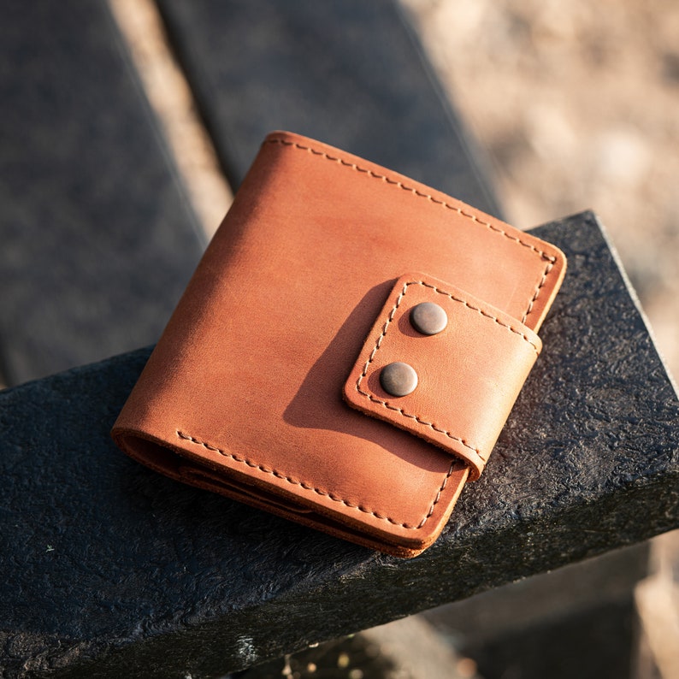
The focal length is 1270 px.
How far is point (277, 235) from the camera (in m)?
0.378
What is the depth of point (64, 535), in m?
0.390
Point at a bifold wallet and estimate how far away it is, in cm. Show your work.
Pixel: (345, 347)
Edge pixels: (167, 474), (509, 227)
Apparent span = √((509 - 167)² + (474 - 227)²) = 422 px
Physical span ≈ 12.1 cm
Distance = focal length · physical span / apparent span = 1270 · 12.1 / 422 = 36.4 cm
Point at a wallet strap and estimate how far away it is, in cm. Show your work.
Pixel: (442, 368)
Edge pixels: (377, 320), (509, 412)
Apparent span = √((509 - 377)² + (412 - 320)²) = 161 px
Physical span ≈ 4.6 cm
Distance = focal length · physical span / apparent span = 1270 · 4.6 / 161 = 36.3 cm
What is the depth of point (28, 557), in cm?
38.8
